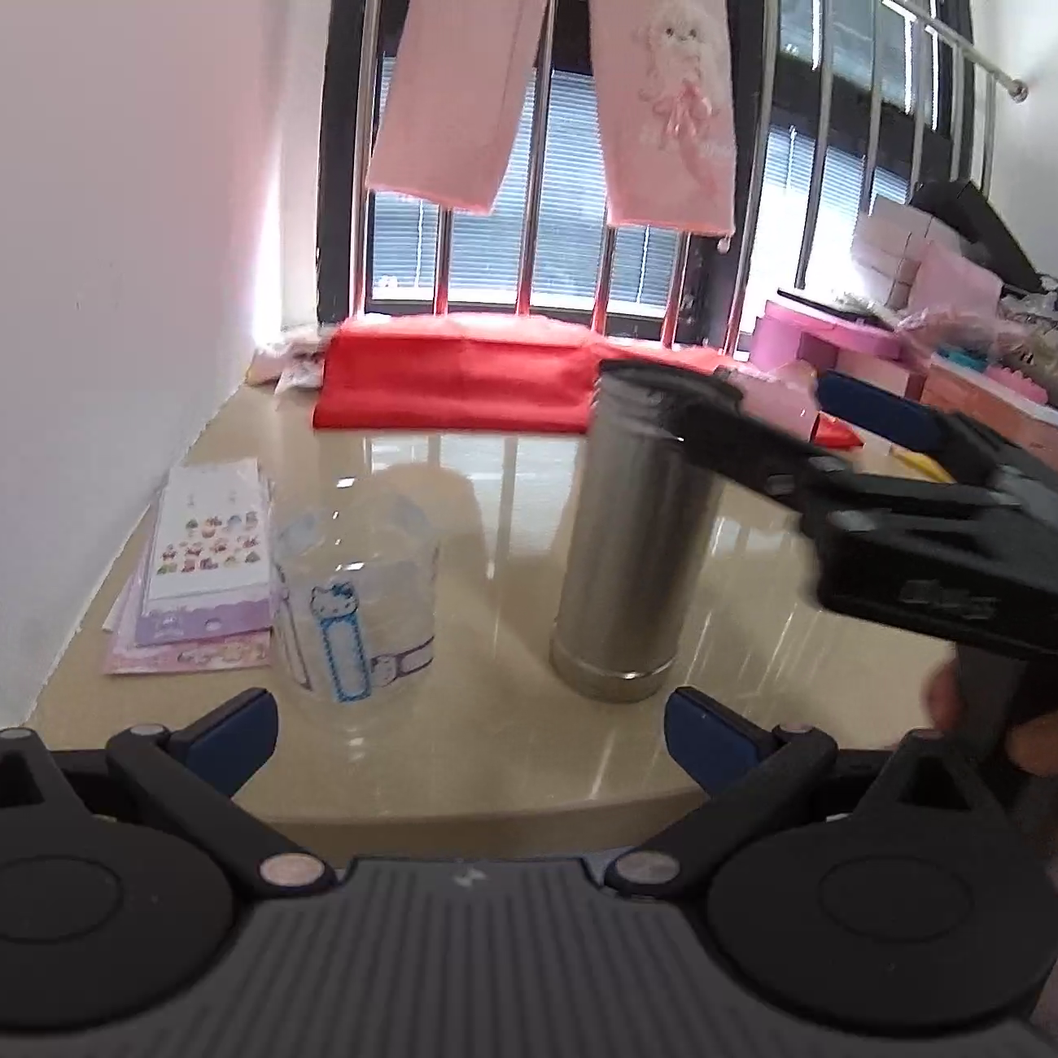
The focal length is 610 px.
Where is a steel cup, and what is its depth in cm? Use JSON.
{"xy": [629, 554], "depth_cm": 23.9}
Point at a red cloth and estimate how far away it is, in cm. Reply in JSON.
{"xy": [460, 382], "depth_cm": 63.1}
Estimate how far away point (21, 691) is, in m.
0.224
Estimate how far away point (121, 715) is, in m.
0.239
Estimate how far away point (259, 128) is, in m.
0.608
